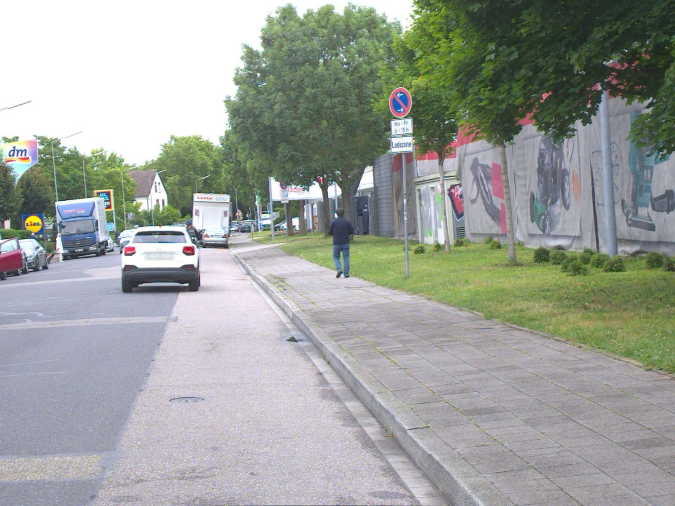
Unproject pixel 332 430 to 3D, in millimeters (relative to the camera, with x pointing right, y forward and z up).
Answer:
(-40, 10660, -1300)

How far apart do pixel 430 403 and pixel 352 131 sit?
48284 mm

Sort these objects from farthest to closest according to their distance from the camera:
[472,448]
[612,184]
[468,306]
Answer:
[612,184], [468,306], [472,448]

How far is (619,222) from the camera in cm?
2823

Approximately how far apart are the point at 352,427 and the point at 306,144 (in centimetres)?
4989

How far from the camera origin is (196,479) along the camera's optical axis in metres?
8.61

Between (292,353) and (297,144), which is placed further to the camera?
(297,144)

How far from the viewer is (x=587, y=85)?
1741 cm

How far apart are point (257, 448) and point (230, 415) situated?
1761mm

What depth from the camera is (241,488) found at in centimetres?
831

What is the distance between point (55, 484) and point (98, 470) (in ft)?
1.46

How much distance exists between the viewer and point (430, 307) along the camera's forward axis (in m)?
20.9

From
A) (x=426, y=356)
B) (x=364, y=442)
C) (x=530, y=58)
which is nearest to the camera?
(x=364, y=442)

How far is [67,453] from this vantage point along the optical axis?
31.7 ft

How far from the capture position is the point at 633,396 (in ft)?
33.7

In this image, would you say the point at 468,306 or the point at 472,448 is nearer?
the point at 472,448

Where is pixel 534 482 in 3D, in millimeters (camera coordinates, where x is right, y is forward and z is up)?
(1044, 7674, -1205)

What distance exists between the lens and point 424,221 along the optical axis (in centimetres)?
6270

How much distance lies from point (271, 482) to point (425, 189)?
5336 centimetres

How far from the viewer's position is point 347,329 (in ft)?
60.9

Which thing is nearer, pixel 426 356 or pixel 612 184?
pixel 426 356

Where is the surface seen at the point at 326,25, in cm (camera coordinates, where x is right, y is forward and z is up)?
(-47, 6047, 945)

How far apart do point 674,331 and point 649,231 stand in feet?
50.1
